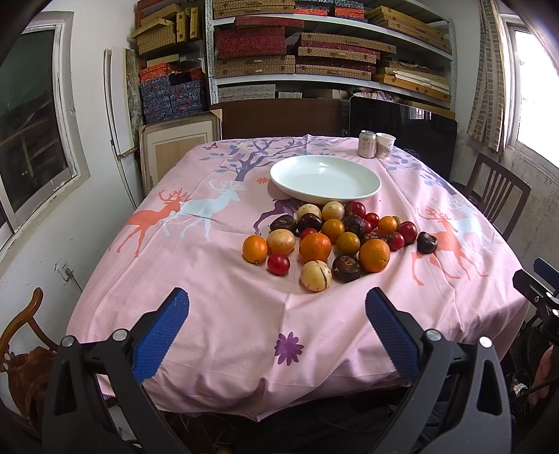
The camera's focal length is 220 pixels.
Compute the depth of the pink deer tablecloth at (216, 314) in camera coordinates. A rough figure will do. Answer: 23 centimeters.
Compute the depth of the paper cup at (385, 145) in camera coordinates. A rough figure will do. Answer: 65 centimeters.
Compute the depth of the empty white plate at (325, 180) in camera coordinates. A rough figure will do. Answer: 52 centimeters.
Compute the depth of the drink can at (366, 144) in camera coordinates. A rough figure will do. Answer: 67 centimeters.
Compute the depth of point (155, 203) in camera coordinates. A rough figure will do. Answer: 44 centimeters.
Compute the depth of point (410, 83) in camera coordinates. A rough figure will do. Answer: 110 centimeters.
